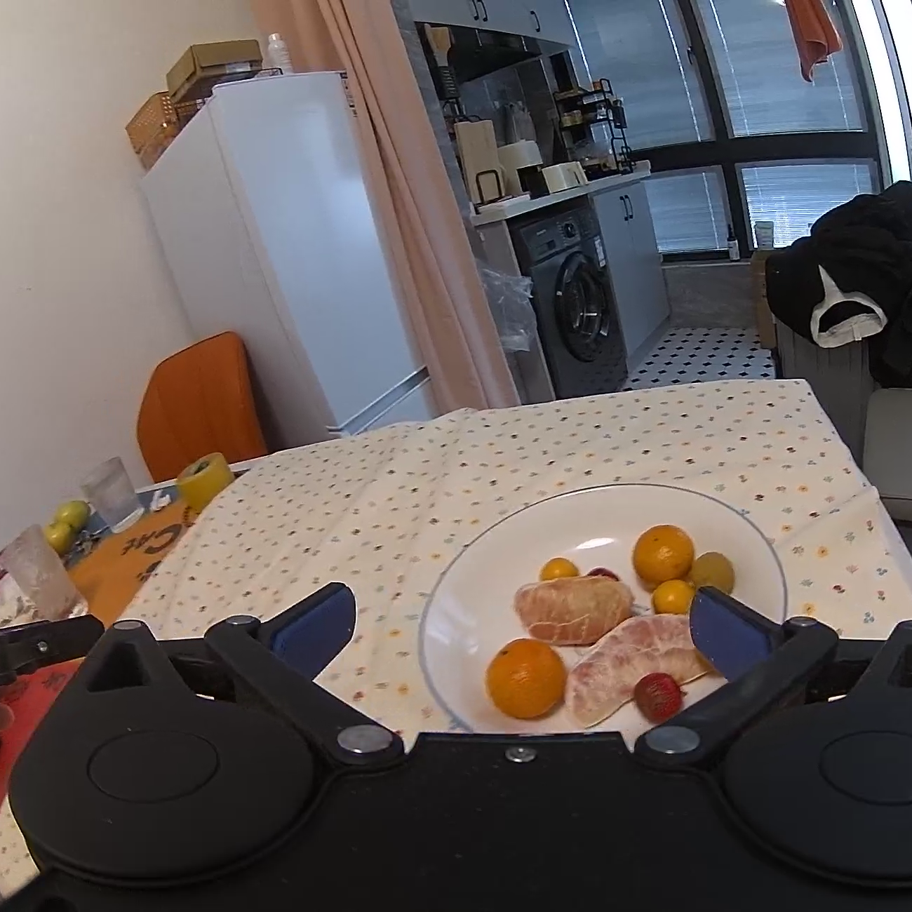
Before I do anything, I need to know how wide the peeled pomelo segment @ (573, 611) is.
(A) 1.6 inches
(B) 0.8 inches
A

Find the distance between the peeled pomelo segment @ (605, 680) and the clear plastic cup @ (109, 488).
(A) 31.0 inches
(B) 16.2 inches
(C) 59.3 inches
A

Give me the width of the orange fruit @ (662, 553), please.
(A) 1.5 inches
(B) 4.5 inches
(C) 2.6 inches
A

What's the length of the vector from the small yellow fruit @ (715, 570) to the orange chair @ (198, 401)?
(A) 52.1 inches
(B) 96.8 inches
A

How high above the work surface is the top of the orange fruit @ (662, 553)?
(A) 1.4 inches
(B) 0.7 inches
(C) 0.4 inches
A

